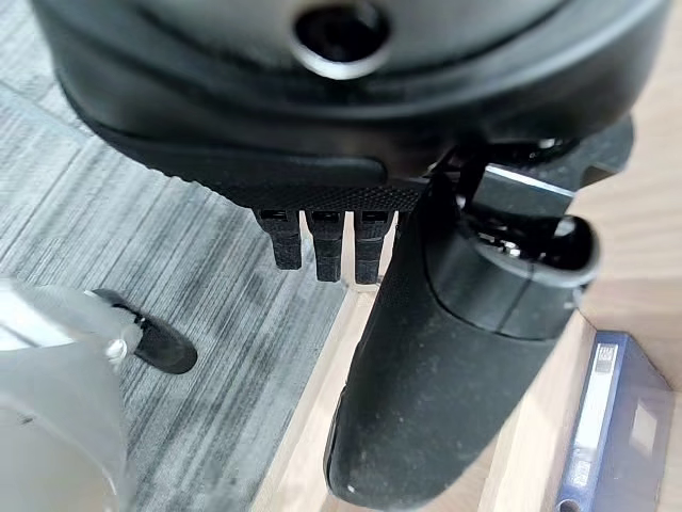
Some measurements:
<question>Is the distance from the camera to the point at (439, 459) greater than the distance to the point at (646, 191)?</question>
<answer>no</answer>
<question>Let me know the depth of the point at (398, 395). (Unit: centimeters) Number only.</question>
<answer>6.2</answer>
<question>When you look at this photo, can you tell me which of the two, the point at (309, 486) or the point at (603, 250), is positioned farther away from the camera that took it?</question>
<answer>point at (309, 486)</answer>
<question>Going by depth from the camera, is the point at (47, 170) the nearer one relative to the point at (294, 207)?</question>
<answer>no</answer>
